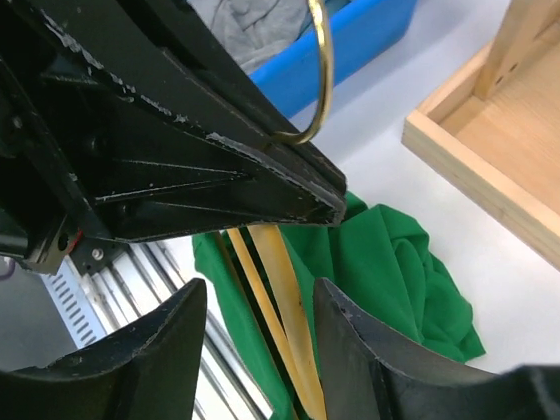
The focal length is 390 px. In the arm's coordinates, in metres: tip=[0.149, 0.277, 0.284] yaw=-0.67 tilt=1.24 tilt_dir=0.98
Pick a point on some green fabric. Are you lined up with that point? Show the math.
Green fabric: pixel (376, 258)
Where the gripper would land if lowered vertically: (322, 342)
Error right in the image: about 0.056 m
Error up in the image: about 0.065 m
Image right, in the arm's axes = (cos(yaw), sin(yaw)) = (cos(-0.67), sin(-0.67)) = (0.784, -0.621)
Image up, in the arm's axes = (-sin(yaw), cos(yaw)) = (0.621, 0.784)
Move = error right * image right + error up * image up = 0.056 * (0.784, -0.621) + 0.065 * (0.621, 0.784) = (0.084, 0.016) m
Target = tip + move = (0.149, 0.277) + (0.084, 0.016) = (0.233, 0.293) m
Length of the move = sqrt(0.084^2 + 0.016^2) = 0.086 m
Lined up (within 0.02 m)? 0.086 >= 0.02, so no
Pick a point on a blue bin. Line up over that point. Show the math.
Blue bin: pixel (370, 24)
Where the gripper would land if lowered vertically: (322, 342)
Error right in the image: about 0.073 m
Error up in the image: about 0.308 m
Image right, in the arm's axes = (cos(yaw), sin(yaw)) = (cos(-0.67), sin(-0.67)) = (0.784, -0.621)
Image up, in the arm's axes = (-sin(yaw), cos(yaw)) = (0.621, 0.784)
Move = error right * image right + error up * image up = 0.073 * (0.784, -0.621) + 0.308 * (0.621, 0.784) = (0.248, 0.196) m
Target = tip + move = (0.149, 0.277) + (0.248, 0.196) = (0.397, 0.473) m
Length of the move = sqrt(0.248^2 + 0.196^2) = 0.316 m
Lined up already (within 0.02 m)? 0.316 >= 0.02, so no
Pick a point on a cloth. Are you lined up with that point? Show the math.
Cloth: pixel (254, 23)
Where the gripper would land if lowered vertically: (322, 342)
Error right in the image: about -0.055 m
Error up in the image: about 0.358 m
Image right, in the arm's axes = (cos(yaw), sin(yaw)) = (cos(-0.67), sin(-0.67)) = (0.784, -0.621)
Image up, in the arm's axes = (-sin(yaw), cos(yaw)) = (0.621, 0.784)
Move = error right * image right + error up * image up = -0.055 * (0.784, -0.621) + 0.358 * (0.621, 0.784) = (0.179, 0.315) m
Target = tip + move = (0.149, 0.277) + (0.179, 0.315) = (0.328, 0.592) m
Length of the move = sqrt(0.179^2 + 0.315^2) = 0.362 m
Lined up (within 0.02 m)? 0.362 >= 0.02, so no
